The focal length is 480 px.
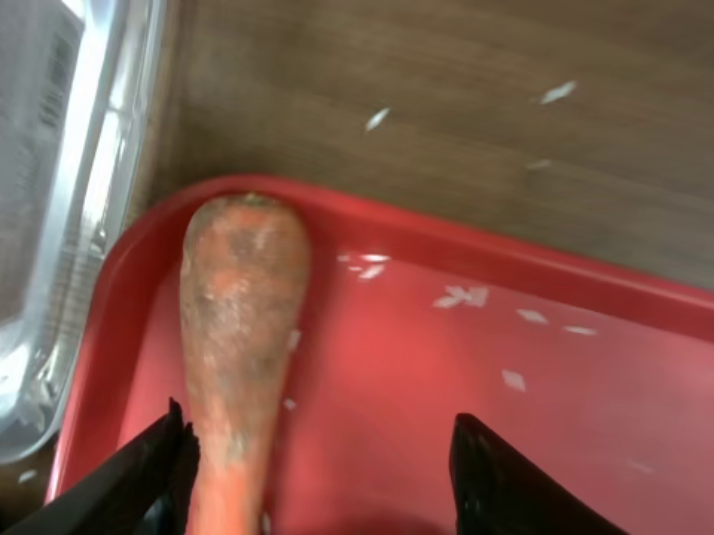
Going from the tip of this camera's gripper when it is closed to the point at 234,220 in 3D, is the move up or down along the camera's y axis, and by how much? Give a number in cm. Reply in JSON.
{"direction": "up", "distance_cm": 4.6}

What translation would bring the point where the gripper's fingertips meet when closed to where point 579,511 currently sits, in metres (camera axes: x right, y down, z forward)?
(0.035, -0.004, -0.034)

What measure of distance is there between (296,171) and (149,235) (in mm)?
52

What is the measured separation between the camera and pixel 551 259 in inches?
6.02

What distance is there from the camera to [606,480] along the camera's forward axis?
17.4 cm

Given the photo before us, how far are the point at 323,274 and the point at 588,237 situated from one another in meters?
0.092

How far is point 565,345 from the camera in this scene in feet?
0.555

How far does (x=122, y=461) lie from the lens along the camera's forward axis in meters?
0.069

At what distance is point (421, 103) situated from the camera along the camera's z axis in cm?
16.4

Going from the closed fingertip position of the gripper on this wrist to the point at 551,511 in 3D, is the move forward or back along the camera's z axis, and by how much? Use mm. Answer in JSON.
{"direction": "back", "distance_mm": 35}

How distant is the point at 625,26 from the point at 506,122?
0.052m

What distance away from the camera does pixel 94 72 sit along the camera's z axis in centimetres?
14.9

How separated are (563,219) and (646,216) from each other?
0.030 meters

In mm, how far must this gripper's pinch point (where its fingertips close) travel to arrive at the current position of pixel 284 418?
72

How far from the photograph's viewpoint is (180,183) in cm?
15.7

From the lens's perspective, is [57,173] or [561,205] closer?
[57,173]

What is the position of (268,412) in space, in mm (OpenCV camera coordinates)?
(-27, 43, 143)

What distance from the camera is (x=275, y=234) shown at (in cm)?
12.5

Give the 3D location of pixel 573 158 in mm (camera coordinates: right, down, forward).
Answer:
(74, -37, 169)

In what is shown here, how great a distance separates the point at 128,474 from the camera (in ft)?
0.216

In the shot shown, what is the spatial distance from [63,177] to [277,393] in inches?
3.85

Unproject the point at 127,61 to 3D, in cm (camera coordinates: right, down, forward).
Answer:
(-7.4, -6.6, 15.0)

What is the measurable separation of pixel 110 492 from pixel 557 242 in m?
0.153

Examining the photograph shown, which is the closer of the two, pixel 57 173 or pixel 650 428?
pixel 57 173
